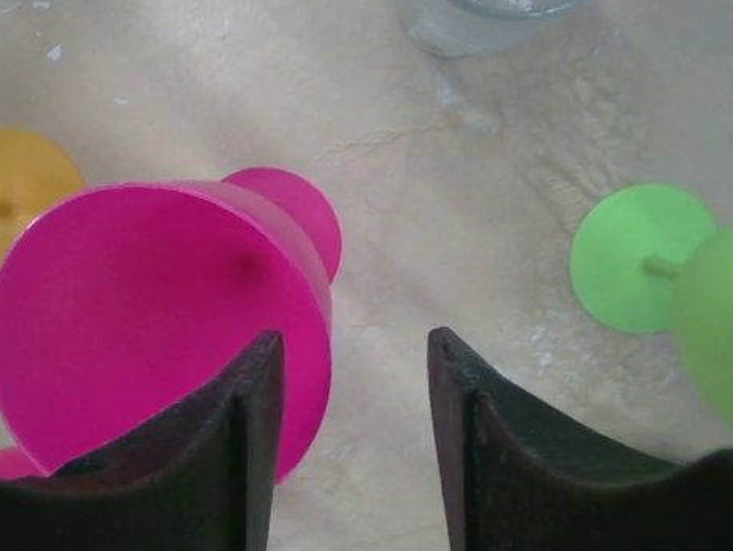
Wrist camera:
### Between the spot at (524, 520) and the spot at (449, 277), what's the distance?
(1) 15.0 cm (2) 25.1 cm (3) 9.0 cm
2

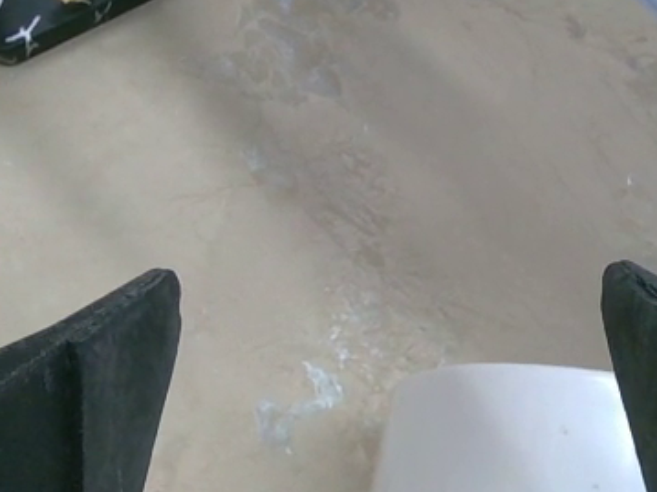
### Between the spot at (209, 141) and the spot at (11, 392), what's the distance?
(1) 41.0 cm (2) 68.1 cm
1

